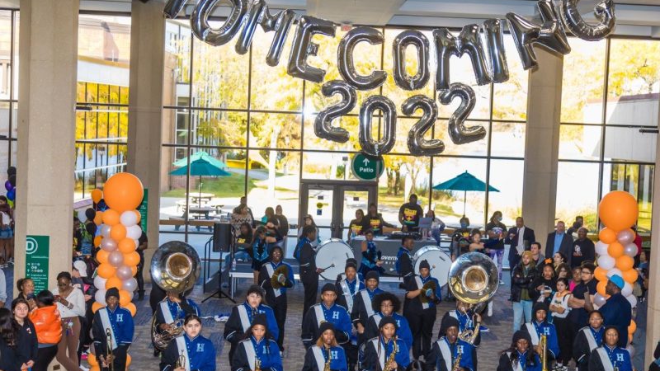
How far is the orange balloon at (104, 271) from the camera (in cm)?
1347.7
